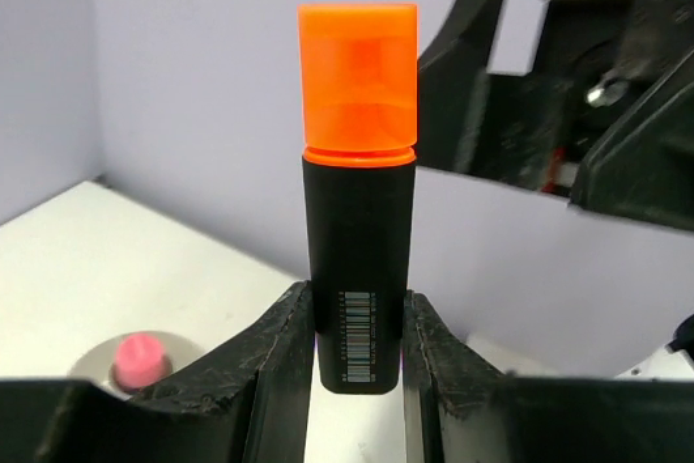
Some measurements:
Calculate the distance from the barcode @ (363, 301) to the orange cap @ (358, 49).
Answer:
It's about 0.063 m.
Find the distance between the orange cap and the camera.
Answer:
Its depth is about 0.111 m.
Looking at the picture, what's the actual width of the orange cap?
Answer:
My estimate is 0.026 m.
